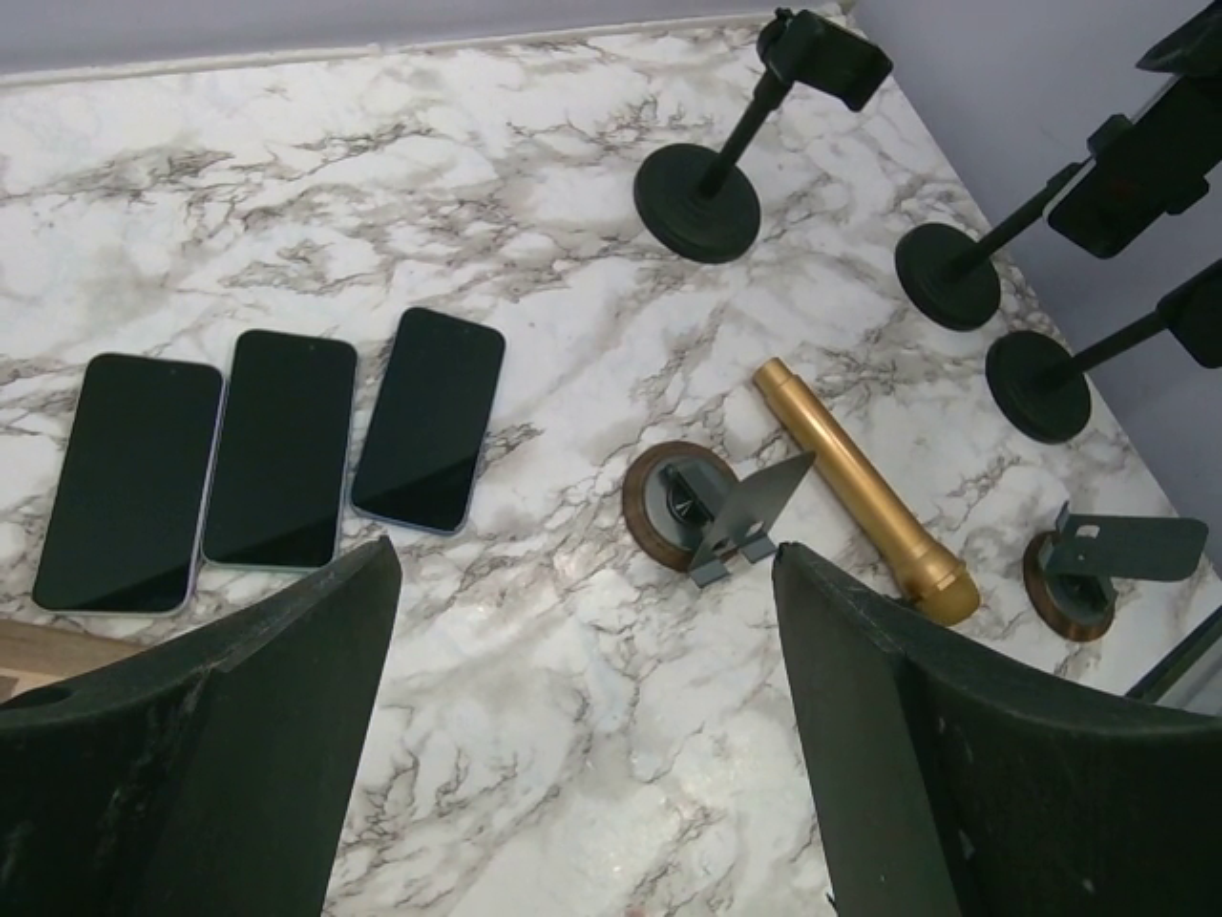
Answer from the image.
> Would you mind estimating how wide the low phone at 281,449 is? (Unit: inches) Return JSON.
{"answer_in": 2.7}
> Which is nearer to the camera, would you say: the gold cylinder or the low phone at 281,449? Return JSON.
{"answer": "low phone"}
